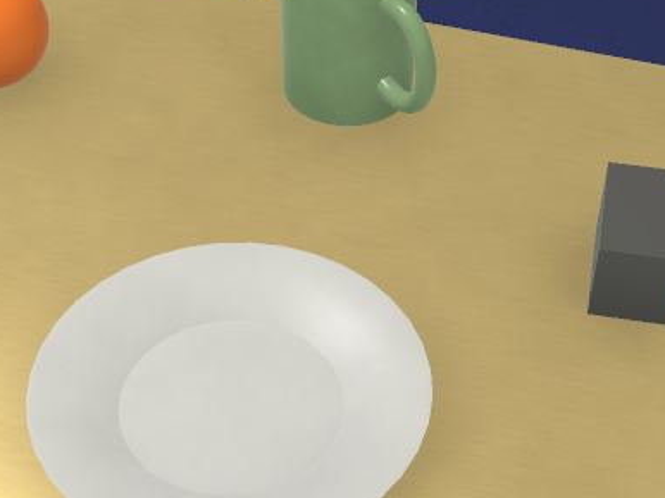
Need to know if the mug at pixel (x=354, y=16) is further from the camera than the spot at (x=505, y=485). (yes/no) yes
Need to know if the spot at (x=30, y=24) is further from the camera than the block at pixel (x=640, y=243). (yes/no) yes
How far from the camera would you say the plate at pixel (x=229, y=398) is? 60.4 cm
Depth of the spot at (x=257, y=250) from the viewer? 64.9 cm
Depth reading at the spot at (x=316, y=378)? 61.2 cm
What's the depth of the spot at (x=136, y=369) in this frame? 61.5 cm
